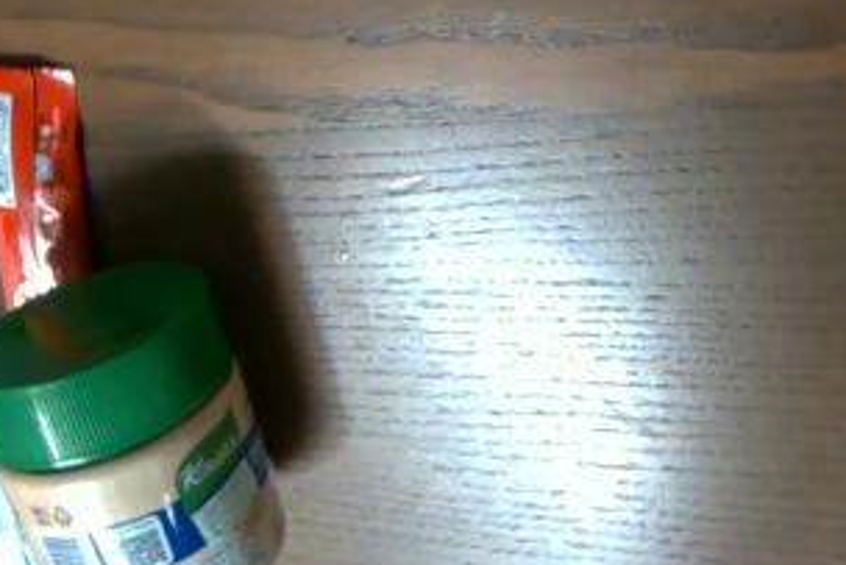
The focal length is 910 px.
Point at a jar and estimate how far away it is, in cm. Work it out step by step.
Position in the image: (126, 463)
Endpoints: (12, 509), (251, 411)
Span in the image = √((251 - 12)² + (509 - 411)²) = 258 px
Real span ≈ 6.2 cm
Depth = focal length · real span / span in the image = 910 · 6.2 / 258 = 21.9 cm
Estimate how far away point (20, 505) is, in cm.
21.9
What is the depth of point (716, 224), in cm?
21.7
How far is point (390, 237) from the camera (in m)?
0.242
